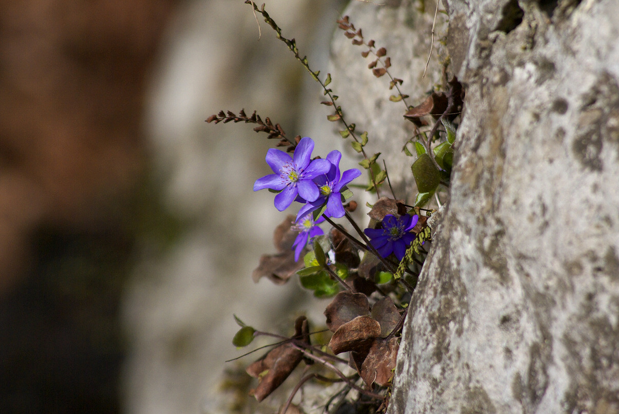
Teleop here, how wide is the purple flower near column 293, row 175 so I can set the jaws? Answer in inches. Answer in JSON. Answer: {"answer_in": 1.0}
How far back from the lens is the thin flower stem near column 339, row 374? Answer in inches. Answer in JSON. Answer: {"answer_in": 9.4}
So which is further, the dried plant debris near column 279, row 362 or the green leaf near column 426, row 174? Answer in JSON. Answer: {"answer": "dried plant debris"}
